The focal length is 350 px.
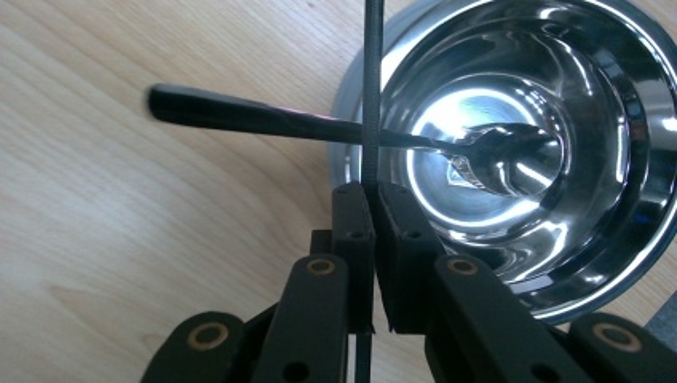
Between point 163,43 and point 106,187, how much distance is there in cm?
8.0

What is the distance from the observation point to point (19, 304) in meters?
0.191

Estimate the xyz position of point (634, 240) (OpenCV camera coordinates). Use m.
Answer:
(0.123, 0.020, 0.143)

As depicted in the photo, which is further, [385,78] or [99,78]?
[99,78]

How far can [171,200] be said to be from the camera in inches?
7.22

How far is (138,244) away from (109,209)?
2.4 centimetres

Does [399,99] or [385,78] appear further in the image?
[399,99]

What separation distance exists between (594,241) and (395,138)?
107mm

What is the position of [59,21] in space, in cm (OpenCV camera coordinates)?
(-13.6, -8.3, 16.9)

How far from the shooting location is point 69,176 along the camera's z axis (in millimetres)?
181

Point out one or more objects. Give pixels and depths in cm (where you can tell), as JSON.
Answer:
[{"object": "steel bowl", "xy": [607, 160], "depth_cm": 15.7}, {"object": "spoon", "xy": [336, 126], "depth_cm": 9.7}, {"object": "thin black rod", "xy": [371, 78]}]

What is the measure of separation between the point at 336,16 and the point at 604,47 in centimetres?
11.5

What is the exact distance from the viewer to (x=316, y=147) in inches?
7.10

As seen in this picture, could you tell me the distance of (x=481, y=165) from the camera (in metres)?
0.165

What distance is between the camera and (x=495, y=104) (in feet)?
0.552

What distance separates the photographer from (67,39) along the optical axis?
0.557 ft

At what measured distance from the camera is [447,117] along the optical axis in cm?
17.0

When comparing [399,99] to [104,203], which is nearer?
[399,99]
